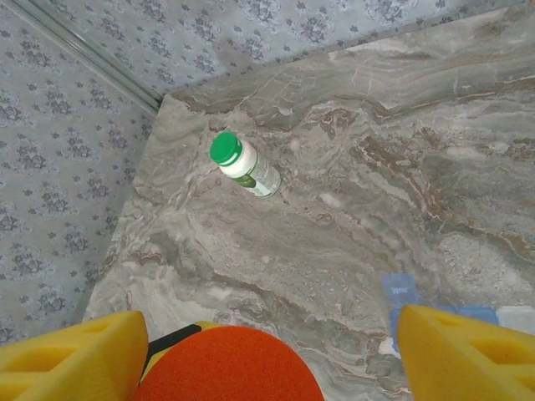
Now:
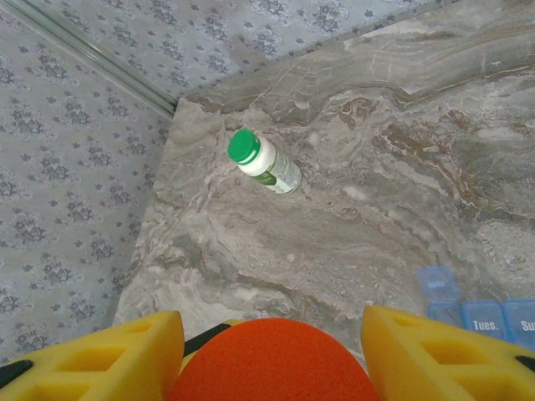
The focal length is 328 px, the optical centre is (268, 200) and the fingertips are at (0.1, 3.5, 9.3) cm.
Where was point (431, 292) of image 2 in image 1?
[395, 298]
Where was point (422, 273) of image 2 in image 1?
[388, 279]
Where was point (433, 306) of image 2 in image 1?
[396, 310]
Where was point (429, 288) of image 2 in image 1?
[393, 294]
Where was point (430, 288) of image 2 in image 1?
[394, 294]
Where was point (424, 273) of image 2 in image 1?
[389, 280]
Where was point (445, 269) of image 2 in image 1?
[409, 276]
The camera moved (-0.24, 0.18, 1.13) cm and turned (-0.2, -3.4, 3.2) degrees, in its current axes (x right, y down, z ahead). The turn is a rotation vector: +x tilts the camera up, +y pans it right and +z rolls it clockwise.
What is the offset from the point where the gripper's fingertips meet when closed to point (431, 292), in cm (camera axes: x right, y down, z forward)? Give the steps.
In image 1: (395, 298)
Lens distortion: small
With the camera's turn undone = (395, 298) rotated by (0.2, 3.4, -3.2) degrees = (423, 291)
Shift in x = 423 - 431 = -8 px, too small to triangulate
Depth by eye: about 28.7 cm
Right of the camera = (x - centre x) * depth / focal length = (431 - 268) * 28.7 / 328 = 14.3 cm
Down from the camera = (y - centre y) * depth / focal length = (292 - 200) * 28.7 / 328 = 8.1 cm
Offset = (right, down, depth) - fingertips = (14.3, 8.1, 28.7) - (0.1, 3.5, 9.3) = (14.2, 4.6, 19.4) cm
Is that point where the fingertips would close? no
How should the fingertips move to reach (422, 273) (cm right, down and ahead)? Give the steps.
In image 1: (388, 279)
Lens distortion: small
With the camera's turn undone = (388, 279) rotated by (0.2, 3.4, -3.2) degrees = (415, 272)
Shift in x = 415 - 422 = -7 px, too small to triangulate
Depth by eye: about 28.7 cm
Right of the camera = (x - centre x) * depth / focal length = (422 - 268) * 28.7 / 328 = 13.5 cm
Down from the camera = (y - centre y) * depth / focal length = (273 - 200) * 28.7 / 328 = 6.4 cm
Offset = (right, down, depth) - fingertips = (13.5, 6.4, 28.7) - (0.1, 3.5, 9.3) = (13.4, 2.9, 19.4) cm
Is that point where the fingertips would close? no
